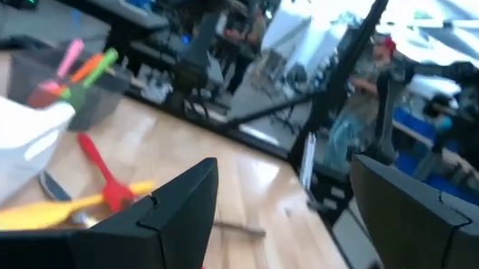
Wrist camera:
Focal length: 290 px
If you pull the orange spatula at [41, 215] toward the centre of the photo, on which side of it are you, left or right?
right
Would cropping away the left half of the photo leave the knife at [56, 192] in it?
no
With 12 o'clock as straight ahead, which is closer to the direction of the orange spatula at [41, 215] for a viewer at the camera looking where it looks: 9 o'clock or 3 o'clock?
9 o'clock
